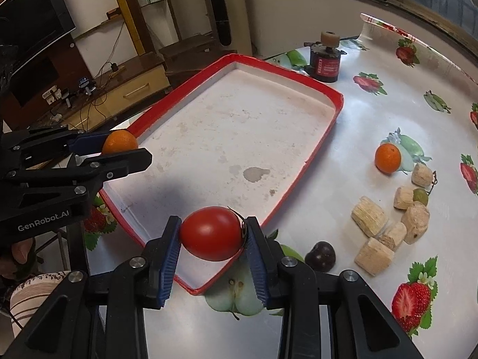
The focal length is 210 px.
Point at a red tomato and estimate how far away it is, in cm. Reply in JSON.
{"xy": [210, 232], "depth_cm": 10.2}
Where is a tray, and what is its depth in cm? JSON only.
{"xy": [235, 136], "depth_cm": 26.1}
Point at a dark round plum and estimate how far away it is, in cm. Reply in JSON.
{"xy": [321, 257], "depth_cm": 14.5}
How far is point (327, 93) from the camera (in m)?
0.258
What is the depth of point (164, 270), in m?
0.077
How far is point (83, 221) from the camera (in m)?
0.200
